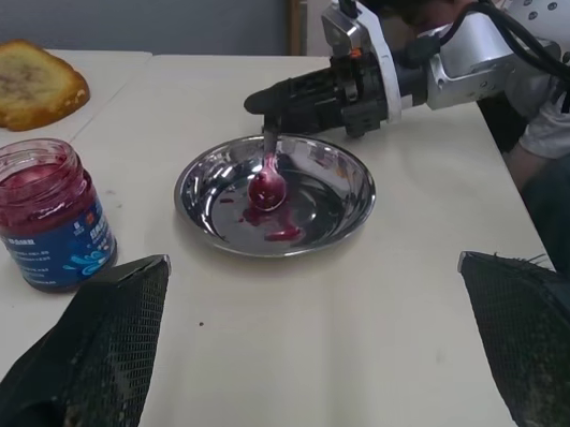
please estimate depth for the spoon located at x=269, y=175
Report lengths in cm. Answer in JSON.
Answer: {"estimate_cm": 31.7}
please estimate depth for pixel x=199, y=339
Report lengths in cm. Answer in JSON.
Answer: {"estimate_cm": 23.3}
is pixel x=560, y=60 closer than 10 centimetres to the camera
Answer in JSON.
Answer: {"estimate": false}
Tell me the distance from the viewpoint to pixel x=67, y=177. Report lengths in cm. Answer in JSON.
Answer: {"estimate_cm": 22.8}
Which lies at the greater depth: pixel x=165, y=400 or pixel x=536, y=368? Answer in JSON.
Answer: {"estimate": "pixel x=165, y=400"}
Is pixel x=229, y=329 more in the foreground than pixel x=502, y=12? Answer in JSON.
Answer: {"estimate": true}
